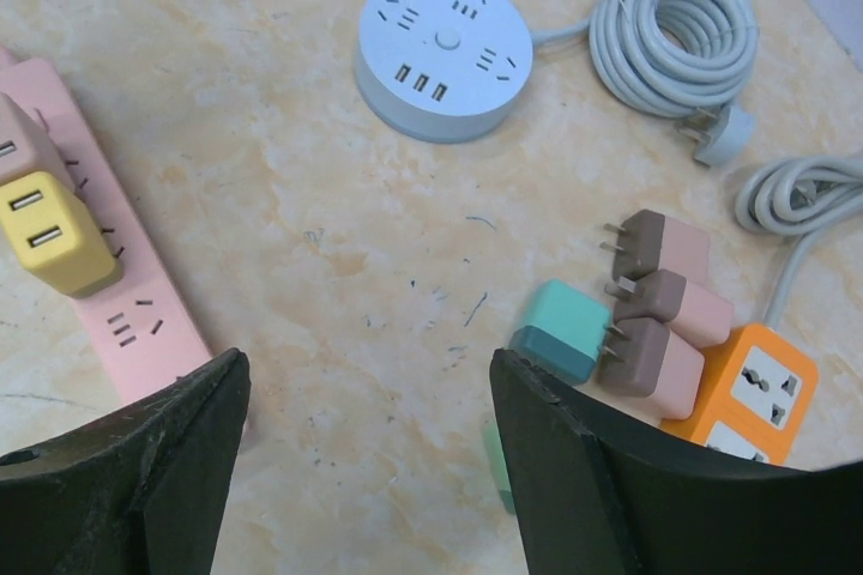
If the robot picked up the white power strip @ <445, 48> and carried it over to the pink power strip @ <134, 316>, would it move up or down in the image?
down
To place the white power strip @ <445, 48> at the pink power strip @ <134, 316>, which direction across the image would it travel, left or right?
left
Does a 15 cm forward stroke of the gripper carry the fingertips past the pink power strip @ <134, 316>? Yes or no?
Yes
